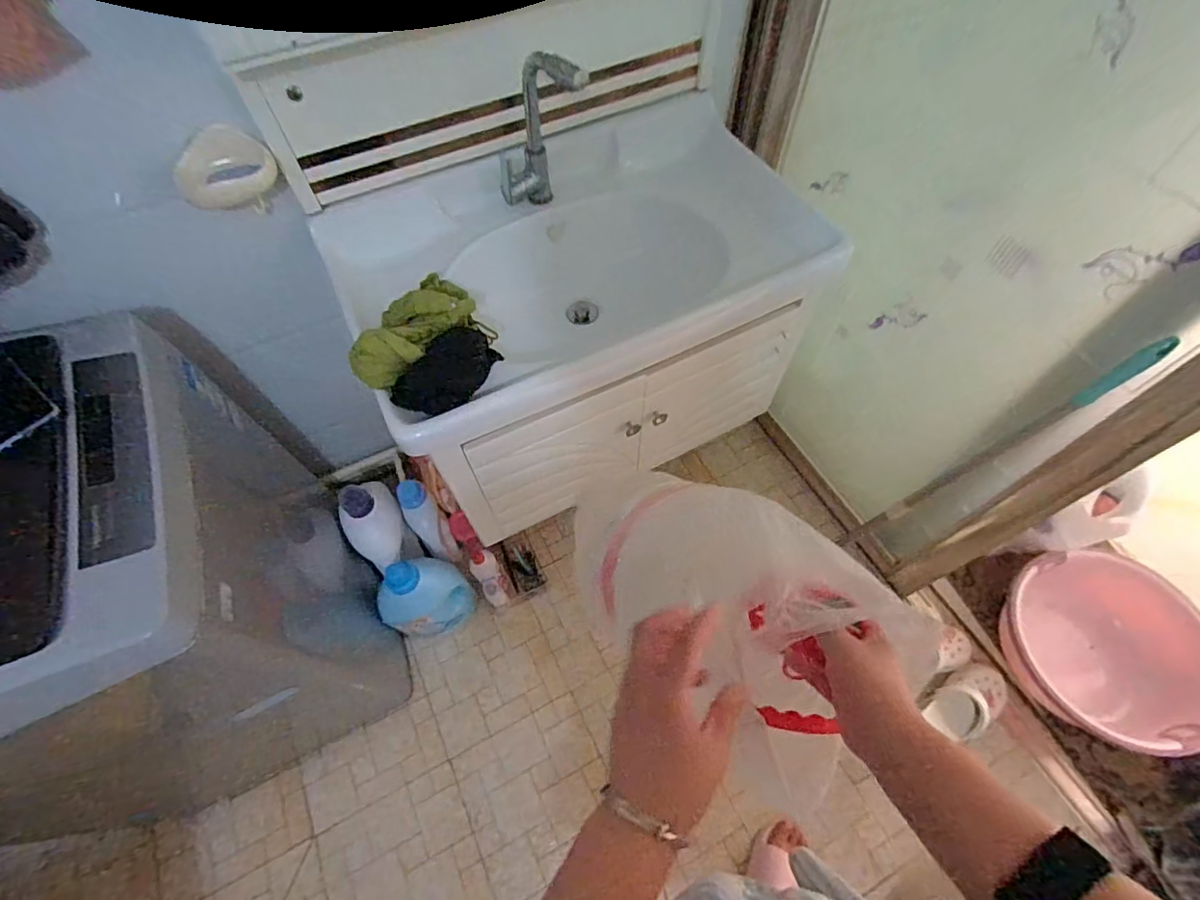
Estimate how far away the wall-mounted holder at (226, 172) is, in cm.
75.8
